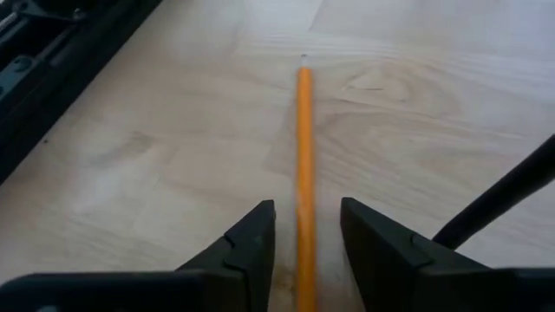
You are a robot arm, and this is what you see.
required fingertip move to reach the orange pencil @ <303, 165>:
0.0 inches to the left / 0.5 inches up / 0.6 inches forward
